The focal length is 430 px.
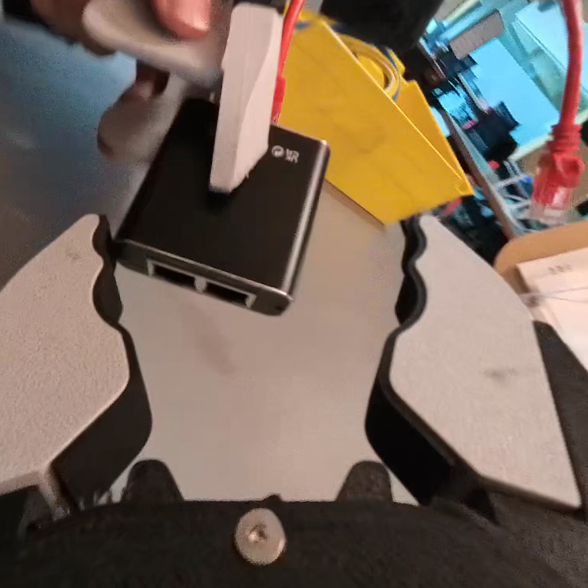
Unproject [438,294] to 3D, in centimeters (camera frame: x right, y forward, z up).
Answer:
(3.1, 9.6, 0.1)

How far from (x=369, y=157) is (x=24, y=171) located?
31.4cm

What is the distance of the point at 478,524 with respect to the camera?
0.064m

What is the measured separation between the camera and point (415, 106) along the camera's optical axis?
0.551 m

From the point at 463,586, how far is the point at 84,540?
0.140 ft

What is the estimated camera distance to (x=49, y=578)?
0.049 metres

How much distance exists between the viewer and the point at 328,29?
0.916ft

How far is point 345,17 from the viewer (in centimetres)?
20.1

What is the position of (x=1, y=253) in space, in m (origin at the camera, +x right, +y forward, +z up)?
(-0.111, 0.151, 0.017)

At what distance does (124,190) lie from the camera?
211 millimetres

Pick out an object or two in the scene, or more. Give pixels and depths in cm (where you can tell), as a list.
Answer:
- switch (273, 220): 12.1 cm
- yellow bin (361, 127): 36.9 cm
- cord (570, 6)
- free plug (556, 171): 17.9 cm

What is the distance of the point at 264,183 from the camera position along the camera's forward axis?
0.409 ft

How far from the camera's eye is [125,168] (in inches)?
8.59

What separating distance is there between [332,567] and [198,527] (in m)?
0.016
